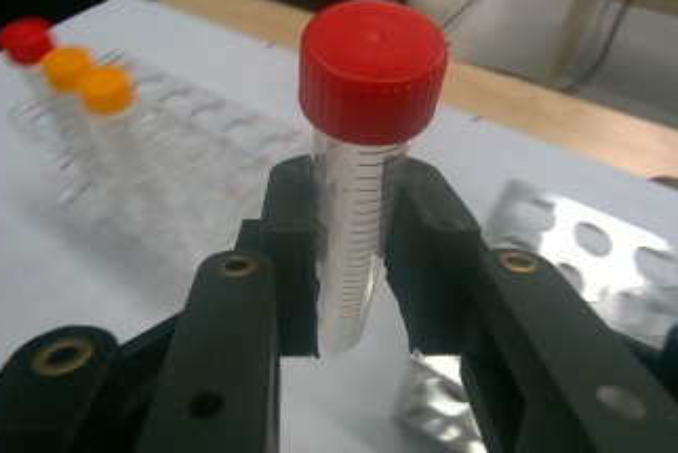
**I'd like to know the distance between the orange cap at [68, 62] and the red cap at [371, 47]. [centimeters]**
18.0 centimeters.

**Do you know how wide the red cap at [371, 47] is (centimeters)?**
1.8 centimeters.

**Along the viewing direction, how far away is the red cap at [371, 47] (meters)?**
0.056 meters.

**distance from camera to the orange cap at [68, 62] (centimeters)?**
19.1 centimeters.

